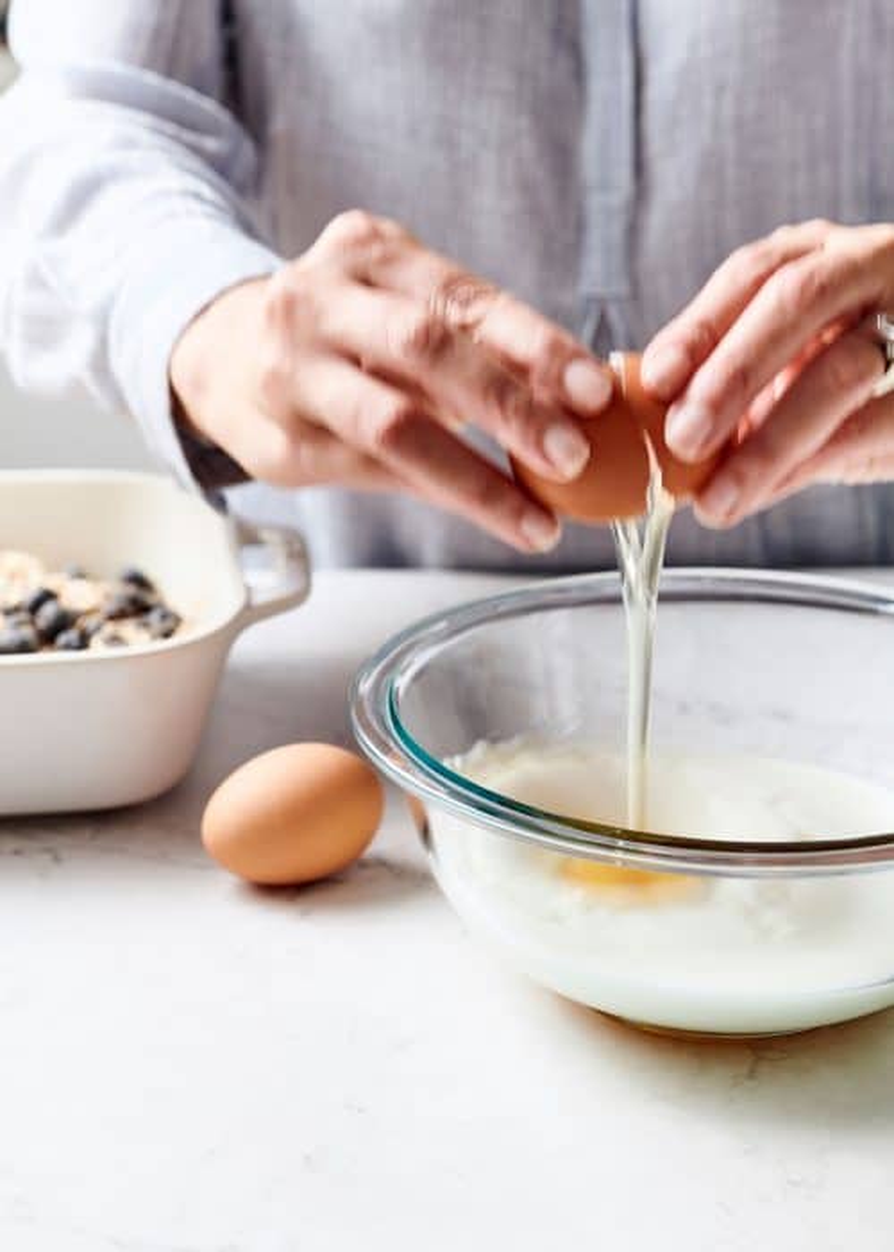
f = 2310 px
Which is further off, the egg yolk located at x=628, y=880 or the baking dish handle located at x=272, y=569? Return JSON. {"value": "baking dish handle"}
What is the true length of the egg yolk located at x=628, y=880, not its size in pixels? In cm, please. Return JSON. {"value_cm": 3.7}
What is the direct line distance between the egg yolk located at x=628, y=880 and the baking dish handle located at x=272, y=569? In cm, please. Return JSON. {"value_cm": 29.2}
